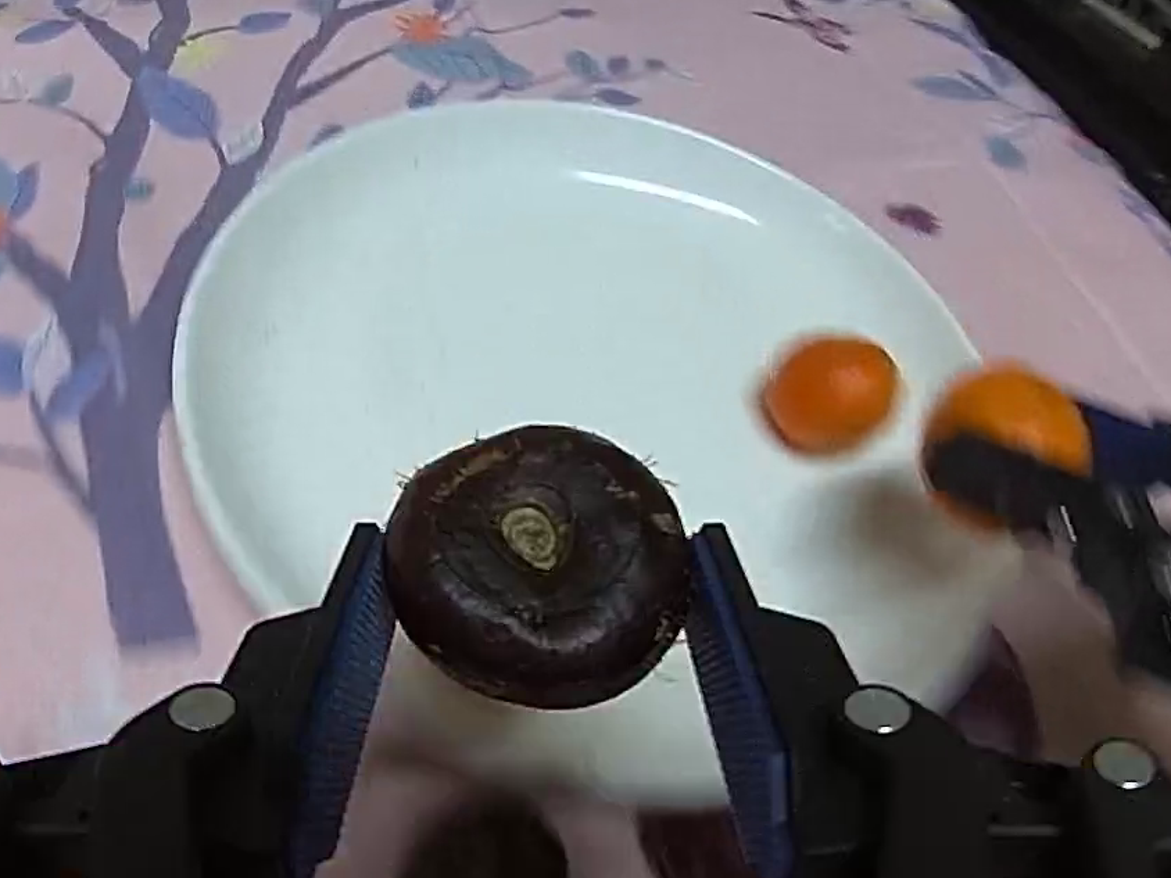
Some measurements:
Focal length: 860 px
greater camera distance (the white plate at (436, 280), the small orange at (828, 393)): the white plate
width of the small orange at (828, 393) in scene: 43 mm
